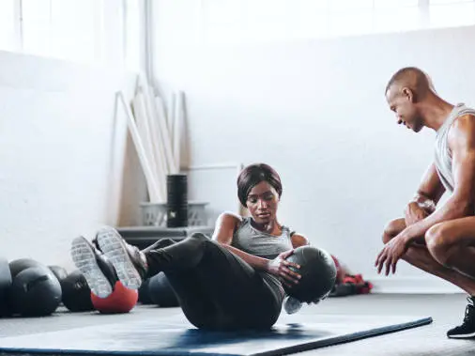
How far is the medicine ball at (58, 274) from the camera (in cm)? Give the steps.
Edge pixels: (49, 265), (61, 282)
Actual size ~ 13.3 cm
Apparent size = sqrt((61 - 49)**2 + (282 - 265)**2) = 21 px
Focal length ~ 970 px
Depth = focal length * actual size / apparent size = 970 * 13.3 / 21 = 614.3 cm
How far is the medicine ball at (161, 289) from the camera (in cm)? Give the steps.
Edge pixels: (159, 273), (176, 306)
Actual size ~ 24.3 cm
Apparent size = sqrt((176 - 159)**2 + (306 - 273)**2) = 37 px
Depth = focal length * actual size / apparent size = 970 * 24.3 / 37 = 637.1 cm
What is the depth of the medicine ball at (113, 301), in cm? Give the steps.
Edge pixels: (90, 296), (138, 296)
Actual size ~ 28.9 cm
Apparent size = 138 - 90 = 48 px
Depth = focal length * actual size / apparent size = 970 * 28.9 / 48 = 584.0 cm
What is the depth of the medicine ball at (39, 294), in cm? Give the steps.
Edge pixels: (11, 291), (61, 291)
Actual size ~ 29.5 cm
Apparent size = 61 - 11 = 50 px
Depth = focal length * actual size / apparent size = 970 * 29.5 / 50 = 572.3 cm
